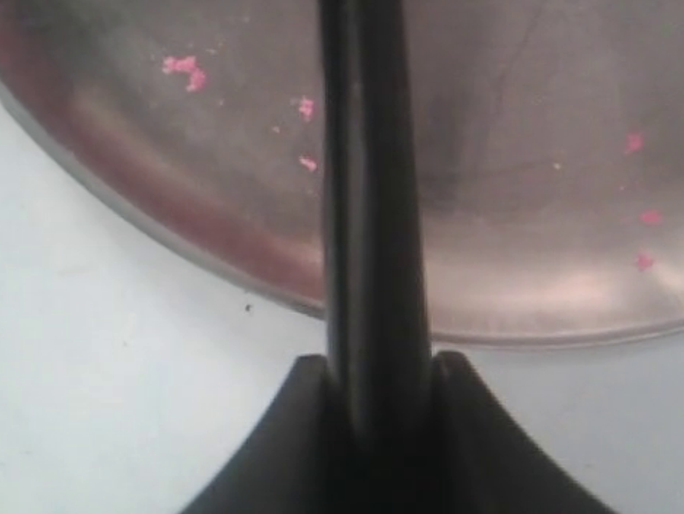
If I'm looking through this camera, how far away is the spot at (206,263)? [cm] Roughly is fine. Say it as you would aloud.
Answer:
fifteen centimetres
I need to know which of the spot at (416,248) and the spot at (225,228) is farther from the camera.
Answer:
the spot at (225,228)
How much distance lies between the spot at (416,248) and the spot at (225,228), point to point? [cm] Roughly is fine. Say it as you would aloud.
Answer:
six centimetres
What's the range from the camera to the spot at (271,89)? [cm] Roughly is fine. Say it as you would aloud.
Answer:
fifteen centimetres
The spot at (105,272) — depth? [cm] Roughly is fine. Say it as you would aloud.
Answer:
sixteen centimetres
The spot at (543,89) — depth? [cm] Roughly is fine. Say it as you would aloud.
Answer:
fifteen centimetres
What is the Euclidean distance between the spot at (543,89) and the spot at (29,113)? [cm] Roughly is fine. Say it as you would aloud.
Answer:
eleven centimetres
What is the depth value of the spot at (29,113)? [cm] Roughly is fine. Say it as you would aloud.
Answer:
fifteen centimetres
